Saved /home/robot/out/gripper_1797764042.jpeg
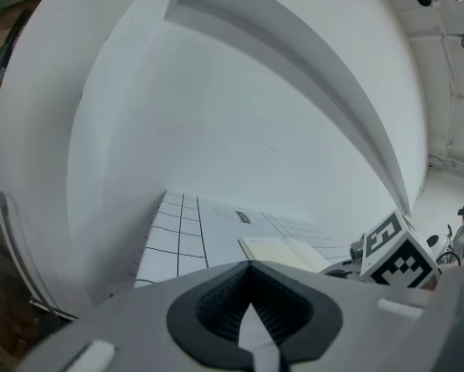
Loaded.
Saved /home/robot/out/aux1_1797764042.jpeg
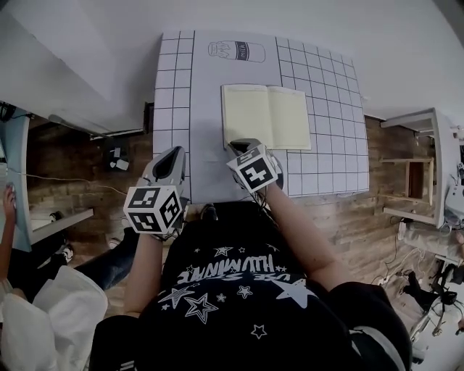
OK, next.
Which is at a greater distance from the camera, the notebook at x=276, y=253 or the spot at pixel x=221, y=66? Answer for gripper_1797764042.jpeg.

the spot at pixel x=221, y=66

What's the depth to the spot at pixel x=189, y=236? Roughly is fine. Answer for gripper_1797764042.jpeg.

roughly 12 in

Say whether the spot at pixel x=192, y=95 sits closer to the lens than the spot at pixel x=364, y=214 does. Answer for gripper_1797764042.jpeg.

yes

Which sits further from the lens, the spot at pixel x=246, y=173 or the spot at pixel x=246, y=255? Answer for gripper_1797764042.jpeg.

the spot at pixel x=246, y=173

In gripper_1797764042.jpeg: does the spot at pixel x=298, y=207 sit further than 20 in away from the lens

yes

